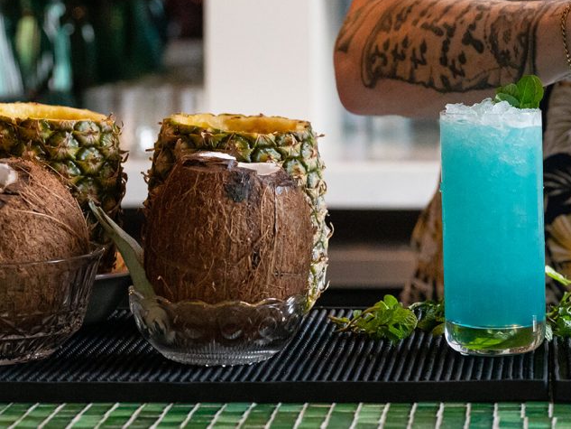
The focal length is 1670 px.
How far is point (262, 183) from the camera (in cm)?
101.6
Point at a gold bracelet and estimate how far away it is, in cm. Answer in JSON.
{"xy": [566, 42], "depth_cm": 120.3}
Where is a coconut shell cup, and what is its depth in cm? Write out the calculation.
Position in the image: (225, 261)
Edge pixels: (203, 364), (246, 163)
Size in the image = sqrt((246 - 203)**2 + (364 - 163)**2) = 206 px
Physical size ~ 12.4 cm
Depth = focal length * physical size / size in the image = 1670 * 12.4 / 206 = 100.5 cm
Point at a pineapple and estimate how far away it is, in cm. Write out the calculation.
Position in the image: (253, 150)
Edge pixels: (168, 117), (325, 204)
Size in the image = sqrt((325 - 168)**2 + (204 - 117)**2) = 179 px
Physical size ~ 11.9 cm
Depth = focal length * physical size / size in the image = 1670 * 11.9 / 179 = 111.0 cm
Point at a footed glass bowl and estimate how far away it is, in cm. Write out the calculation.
Position in the image: (216, 328)
Edge pixels: (137, 326), (298, 328)
Size in the image = sqrt((298 - 137)**2 + (328 - 326)**2) = 161 px
Physical size ~ 9.7 cm
Depth = focal length * physical size / size in the image = 1670 * 9.7 / 161 = 100.6 cm
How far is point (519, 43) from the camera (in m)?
1.249
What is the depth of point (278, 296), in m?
1.016
